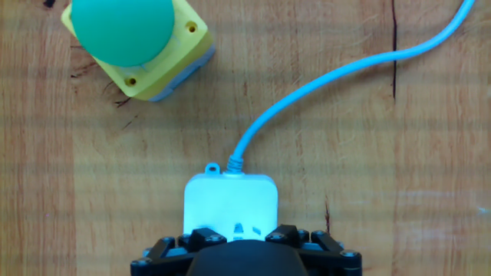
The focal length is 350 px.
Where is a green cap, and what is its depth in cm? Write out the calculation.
Pixel: (123, 27)
Opposite edges: (75, 33), (171, 33)
Apparent size = 171 - 75 = 96 px
Actual size ≈ 5.6 cm
Depth = focal length · actual size / apparent size = 350 · 5.6 / 96 = 20.4 cm
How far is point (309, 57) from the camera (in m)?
0.29
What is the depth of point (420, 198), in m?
0.30
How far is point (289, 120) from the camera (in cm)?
29.7
